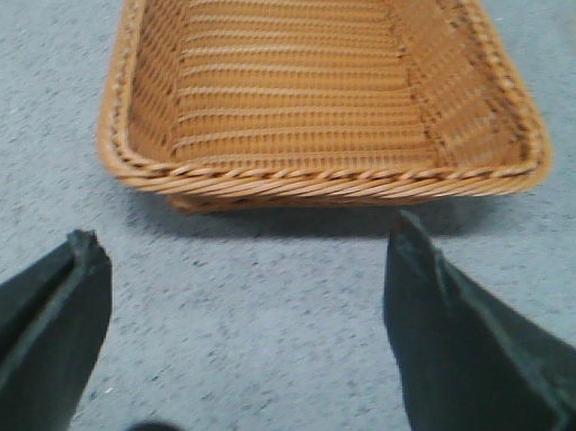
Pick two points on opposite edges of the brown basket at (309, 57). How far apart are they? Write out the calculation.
Actual span ~ 24.2 cm
Edge pixels: (113, 60), (509, 60)
Apparent span = 509 - 113 = 396 px
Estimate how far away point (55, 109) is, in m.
0.381
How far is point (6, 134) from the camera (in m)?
0.364
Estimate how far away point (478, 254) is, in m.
0.326
